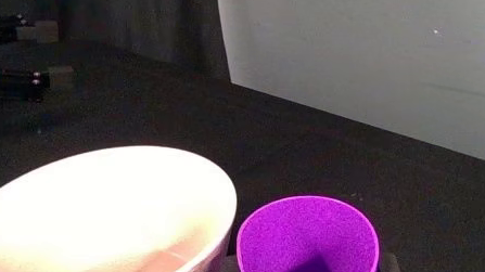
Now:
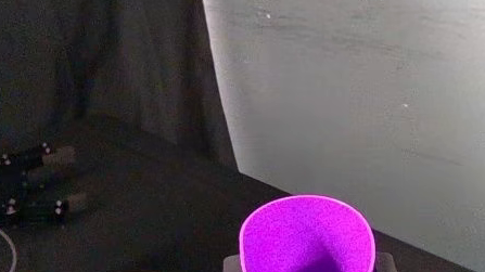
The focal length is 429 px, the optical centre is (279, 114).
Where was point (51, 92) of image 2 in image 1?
[29, 7]
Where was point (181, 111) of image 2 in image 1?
[177, 44]
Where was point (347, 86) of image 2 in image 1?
[368, 12]
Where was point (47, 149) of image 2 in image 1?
[22, 20]
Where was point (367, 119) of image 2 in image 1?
[388, 51]
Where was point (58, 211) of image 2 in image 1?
[35, 82]
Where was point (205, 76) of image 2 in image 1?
[206, 2]
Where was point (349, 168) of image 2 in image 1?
[363, 109]
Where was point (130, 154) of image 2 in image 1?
[121, 71]
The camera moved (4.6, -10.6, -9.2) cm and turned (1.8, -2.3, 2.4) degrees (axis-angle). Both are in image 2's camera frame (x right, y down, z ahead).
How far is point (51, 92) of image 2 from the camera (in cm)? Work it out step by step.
Match in image 1: (29, 7)
Lens distortion: small
Corrected for the turn = (29, 7) rotated by (-1.8, 2.3, -2.4) degrees = (49, 33)
Disparity in y = 33 - 92 = -59 px
Pixels from centre = 33 - 114 = -81 px
Depth = (focal length · move down - pixels from centre · move ahead) / disparity = (429 · (-10.6) - (-81) · (-9.2)) / (-59) = (-4547.4 - 745.2) / (-59) = -5292.6 / (-59) = 89.7 cm
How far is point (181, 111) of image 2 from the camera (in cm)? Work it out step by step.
Match in image 1: (177, 44)
Lens distortion: small
Corrected for the turn = (177, 44) rotated by (-1.8, 2.3, -2.4) degrees = (193, 62)
Disparity in y = 62 - 111 = -49 px
Pixels from centre = 62 - 114 = -52 px
Depth = (focal length · move down - pixels from centre · move ahead) / disparity = (429 · (-10.6) - (-52) · (-9.2)) / (-49) = (-4547.4 - 478.4) / (-49) = -5025.8 / (-49) = 102.6 cm
